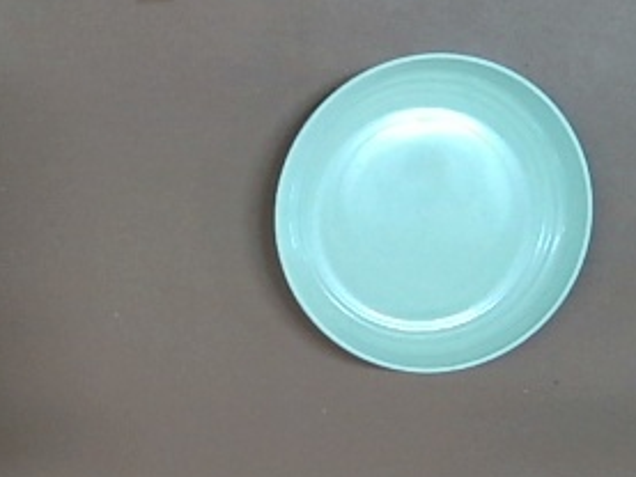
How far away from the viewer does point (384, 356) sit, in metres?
0.581 metres
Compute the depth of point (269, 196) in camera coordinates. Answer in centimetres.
57.5 centimetres
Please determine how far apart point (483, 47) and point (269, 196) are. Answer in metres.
0.165 metres
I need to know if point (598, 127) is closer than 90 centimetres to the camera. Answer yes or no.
Yes
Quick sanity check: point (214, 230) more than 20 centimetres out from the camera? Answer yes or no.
Yes
